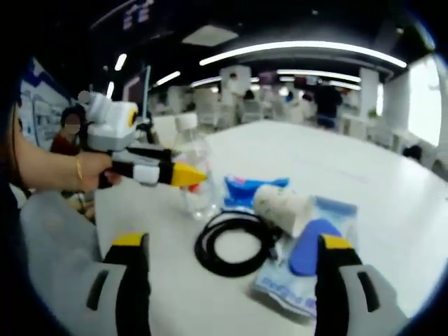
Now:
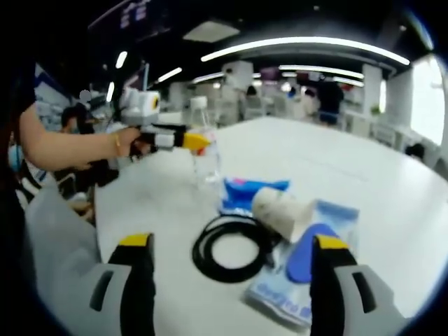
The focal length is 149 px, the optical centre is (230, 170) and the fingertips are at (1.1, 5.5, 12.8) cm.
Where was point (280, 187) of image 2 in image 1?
[280, 185]
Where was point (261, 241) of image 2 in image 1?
[263, 237]
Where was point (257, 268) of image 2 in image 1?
[260, 262]
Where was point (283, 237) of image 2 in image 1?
[284, 232]
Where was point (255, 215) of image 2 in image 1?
[257, 211]
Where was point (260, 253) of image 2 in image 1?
[262, 247]
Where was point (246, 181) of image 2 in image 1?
[246, 180]
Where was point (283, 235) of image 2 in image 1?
[284, 230]
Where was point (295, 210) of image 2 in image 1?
[296, 204]
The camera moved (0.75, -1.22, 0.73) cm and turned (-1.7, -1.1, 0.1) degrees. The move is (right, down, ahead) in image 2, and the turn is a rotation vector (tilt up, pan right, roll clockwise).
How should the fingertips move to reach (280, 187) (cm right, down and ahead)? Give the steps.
In image 1: (280, 185)
Lens distortion: small
Corrected for the turn = (280, 185) rotated by (1.7, 1.1, -0.1) degrees = (283, 181)
Shift in y = 181 - 187 = -6 px, too small to triangulate
Depth by eye ~ 26.1 cm
Right of the camera ~ 9.1 cm
Down from the camera ~ 3.2 cm
Offset = (right, down, depth) - fingertips = (9.1, 3.2, 26.1) - (1.1, 5.5, 12.8) = (8.0, -2.3, 13.3) cm
Between the fingers? no
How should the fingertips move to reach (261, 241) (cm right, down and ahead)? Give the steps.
In image 1: (263, 237)
Lens distortion: too large to triangulate
Depth by eye ~ 19.7 cm
Right of the camera ~ 4.5 cm
Down from the camera ~ 10.4 cm
Offset = (right, down, depth) - fingertips = (4.5, 10.4, 19.7) - (1.1, 5.5, 12.8) = (3.4, 4.9, 6.9) cm
Between the fingers? no
